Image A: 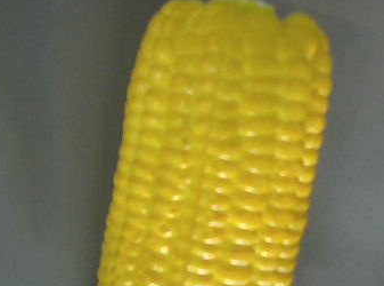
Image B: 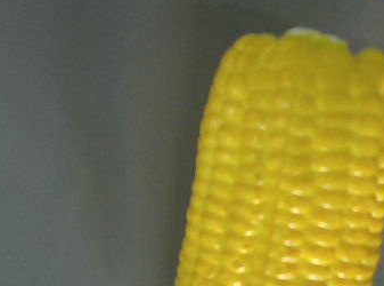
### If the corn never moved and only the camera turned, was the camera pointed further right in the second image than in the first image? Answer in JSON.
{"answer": "no"}

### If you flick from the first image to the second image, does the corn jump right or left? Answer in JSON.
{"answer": "right"}

